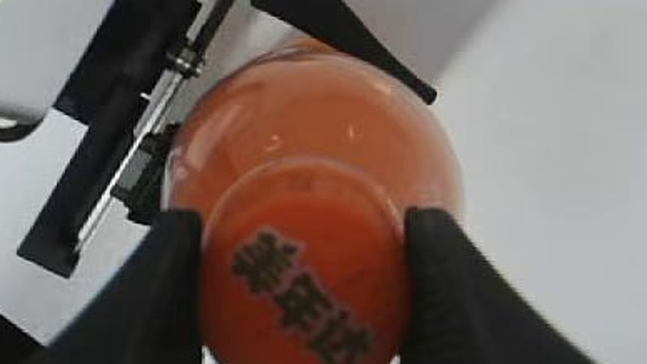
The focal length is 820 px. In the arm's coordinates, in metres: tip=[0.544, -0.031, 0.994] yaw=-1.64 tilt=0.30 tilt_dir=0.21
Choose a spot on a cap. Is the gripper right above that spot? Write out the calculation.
Cap: pixel (307, 274)
Spot straight below the gripper: (306, 272)
Error right in the image ≈ 0.001 m
Error up in the image ≈ 0.005 m
Image right, in the arm's axes = (cos(yaw), sin(yaw)) = (cos(-1.64), sin(-1.64)) = (-0.069, -0.998)
Image up, in the arm's axes = (-sin(yaw), cos(yaw)) = (0.998, -0.069)
Move = error right · image right + error up · image up = 0.001 · (-0.069, -0.998) + 0.005 · (0.998, -0.069) = (0.005, -0.001) m
Target = tip + move = (0.544, -0.031) + (0.005, -0.001) = (0.549, -0.032) m
Distance to move = √(0.005² + (-0.001)²) = 0.005 m
Lined up (within 0.02 m)? 0.005 < 0.02, so yes
